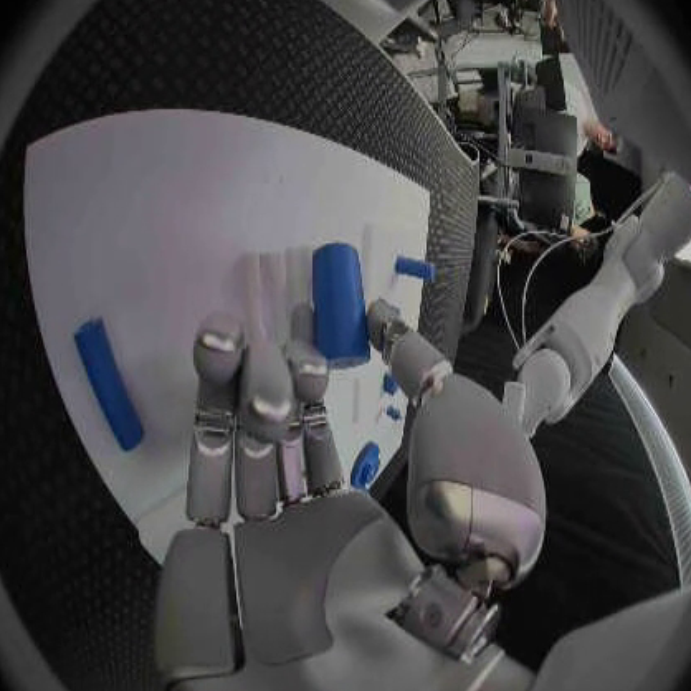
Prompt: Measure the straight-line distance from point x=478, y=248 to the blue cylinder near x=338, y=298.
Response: 136 centimeters

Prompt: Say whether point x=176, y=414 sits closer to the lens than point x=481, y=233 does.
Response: yes

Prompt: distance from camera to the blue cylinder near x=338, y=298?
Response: 13 centimeters

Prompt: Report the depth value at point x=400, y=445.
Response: 44 centimeters

